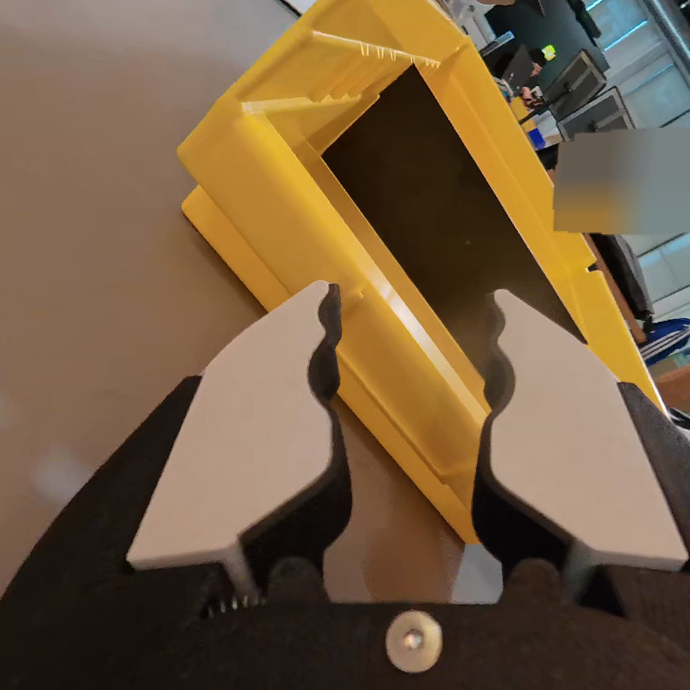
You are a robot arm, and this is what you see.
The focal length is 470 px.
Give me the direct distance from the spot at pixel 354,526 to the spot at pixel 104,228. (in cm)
Approximately 12.3 cm.

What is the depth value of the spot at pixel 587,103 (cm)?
Approximately 223.0 cm.

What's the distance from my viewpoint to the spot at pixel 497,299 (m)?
Approximately 0.113 m.

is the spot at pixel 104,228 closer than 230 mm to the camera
Yes.

